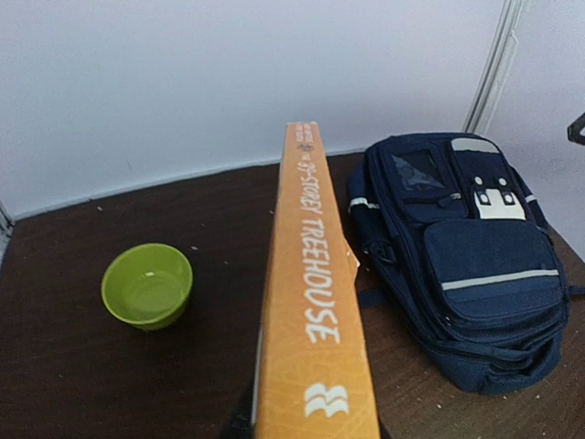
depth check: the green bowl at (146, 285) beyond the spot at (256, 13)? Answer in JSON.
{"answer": false}

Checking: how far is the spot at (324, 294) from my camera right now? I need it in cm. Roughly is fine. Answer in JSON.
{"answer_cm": 7}

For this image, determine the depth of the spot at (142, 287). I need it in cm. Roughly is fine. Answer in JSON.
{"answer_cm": 36}

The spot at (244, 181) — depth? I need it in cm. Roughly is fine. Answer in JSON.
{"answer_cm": 55}

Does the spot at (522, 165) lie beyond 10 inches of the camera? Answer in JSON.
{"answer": true}

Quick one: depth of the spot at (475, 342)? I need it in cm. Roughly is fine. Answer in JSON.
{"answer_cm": 31}

